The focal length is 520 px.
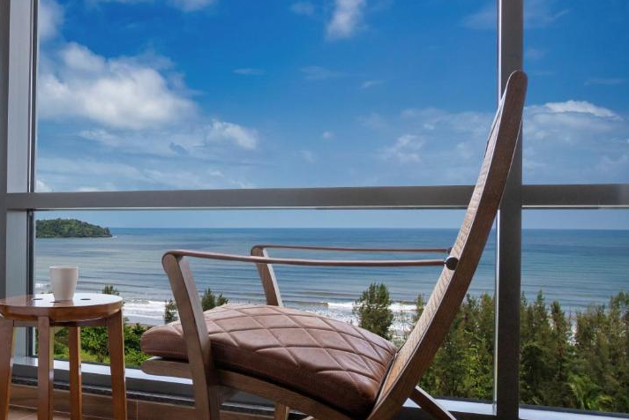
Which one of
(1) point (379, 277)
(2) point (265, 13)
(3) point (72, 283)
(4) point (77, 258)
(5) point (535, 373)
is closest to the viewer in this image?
(3) point (72, 283)

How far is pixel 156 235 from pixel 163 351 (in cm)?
447

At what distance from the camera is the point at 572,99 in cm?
706

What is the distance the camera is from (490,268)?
1.74 meters

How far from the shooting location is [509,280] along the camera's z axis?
5.43 ft

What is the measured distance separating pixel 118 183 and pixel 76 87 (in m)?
2.22

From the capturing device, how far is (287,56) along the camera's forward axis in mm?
9758

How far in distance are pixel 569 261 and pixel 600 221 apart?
41 centimetres

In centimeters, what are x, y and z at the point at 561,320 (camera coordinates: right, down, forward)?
(86, 39, 190)

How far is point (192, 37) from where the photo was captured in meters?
9.57

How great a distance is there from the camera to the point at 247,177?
36.2 ft

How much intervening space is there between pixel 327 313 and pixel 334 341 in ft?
3.09

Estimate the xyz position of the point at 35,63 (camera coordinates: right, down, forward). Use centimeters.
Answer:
(-127, -67, 229)

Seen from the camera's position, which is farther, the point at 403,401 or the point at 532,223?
the point at 532,223

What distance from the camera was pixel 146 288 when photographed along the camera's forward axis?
4.93m

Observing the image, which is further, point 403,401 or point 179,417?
point 179,417

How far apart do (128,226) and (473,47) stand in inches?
335

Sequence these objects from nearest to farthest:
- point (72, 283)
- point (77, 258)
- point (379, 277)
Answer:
1. point (72, 283)
2. point (379, 277)
3. point (77, 258)

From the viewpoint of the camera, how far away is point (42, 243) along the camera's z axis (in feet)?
7.34

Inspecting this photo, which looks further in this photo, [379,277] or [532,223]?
[379,277]

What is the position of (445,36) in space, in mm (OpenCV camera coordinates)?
(2279, -3057, 9653)

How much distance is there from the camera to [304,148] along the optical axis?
415 inches

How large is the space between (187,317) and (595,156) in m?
5.71
